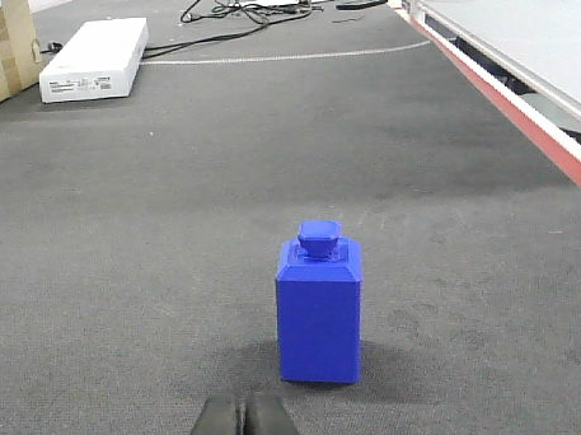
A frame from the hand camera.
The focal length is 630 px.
Does the block near (319, 309) measure less than 9 cm from side to side?
Yes
What is the longest measurement of the block near (319, 309)? Give it in cm. Leave out the unit.
9.3
depth from camera for the block near (319, 309)
Give it in cm. Leave out the unit.
34.0
